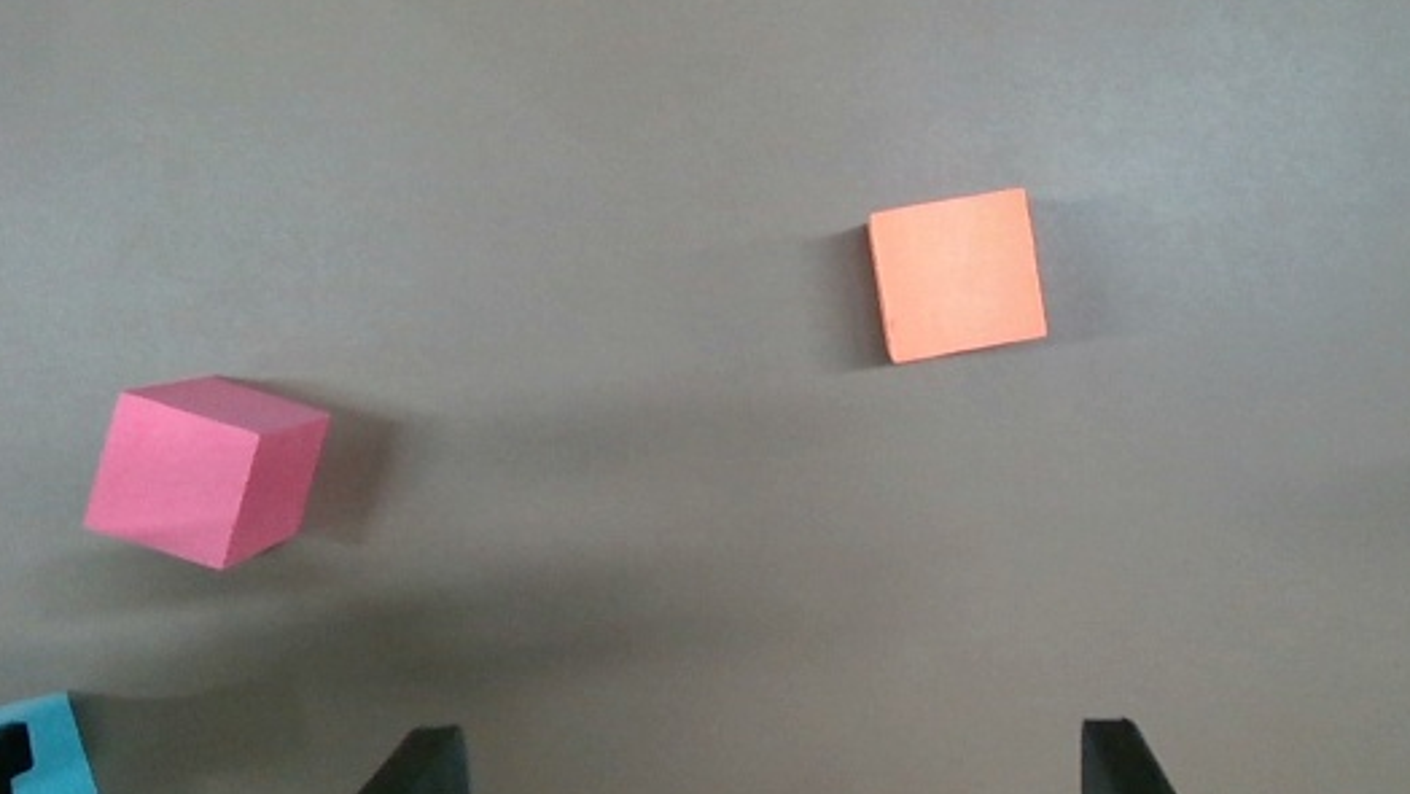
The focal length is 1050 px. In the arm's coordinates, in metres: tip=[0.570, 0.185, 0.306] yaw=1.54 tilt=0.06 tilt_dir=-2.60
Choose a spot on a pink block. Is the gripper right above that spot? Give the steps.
Pink block: at (211, 458)
Where the gripper would land: (842, 446)
Gap right in the picture ≈ -0.252 m
Gap up in the picture ≈ 0.005 m
Picture right, in the arm's axes = (cos(yaw), sin(yaw)) = (cos(1.54), sin(1.54)) = (0.031, 1.000)
Picture up, in the arm's axes = (-sin(yaw), cos(yaw)) = (-1.000, 0.031)
Move = gap right · picture right + gap up · picture up = -0.252 · (0.031, 1.000) + 0.005 · (-1.000, 0.031) = (-0.013, -0.252) m
Goal = tip + move = (0.570, 0.185) + (-0.013, -0.252) = (0.557, -0.067) m
Length of the move = √((-0.013)² + (-0.252)²) = 0.252 m
Lined up (within 0.02 m)? 0.252 ≥ 0.02, so no
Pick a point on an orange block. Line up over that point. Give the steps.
Orange block: at (953, 259)
Where the gripper would land: (842, 446)
Gap right in the picture ≈ 0.047 m
Gap up in the picture ≈ 0.081 m
Picture right, in the arm's axes = (cos(yaw), sin(yaw)) = (cos(1.54), sin(1.54)) = (0.031, 1.000)
Picture up, in the arm's axes = (-sin(yaw), cos(yaw)) = (-1.000, 0.031)
Move = gap right · picture right + gap up · picture up = 0.047 · (0.031, 1.000) + 0.081 · (-1.000, 0.031) = (-0.080, 0.050) m
Goal = tip + move = (0.570, 0.185) + (-0.080, 0.050) = (0.490, 0.235) m
Length of the move = √((-0.080)² + 0.050²) = 0.094 m
Lined up before moving (within 0.02 m)? 0.094 ≥ 0.02, so no
